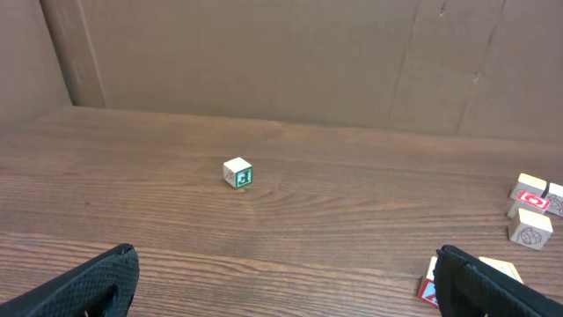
Along the approach direction, how far is the hammer-marked block @ <530, 229> past the fingertips, in centimetres? Return JSON.
Answer: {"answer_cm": 18.5}
Determine whether the red-lettered block @ <427, 296> is positioned to the right of the gripper in the frame. Return JSON.
Answer: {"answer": true}
how far in front of the tool tip is the red-lettered block @ <427, 296>, along the approach
(Unit: centimetres) Return JSON.
Answer: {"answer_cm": 11.3}
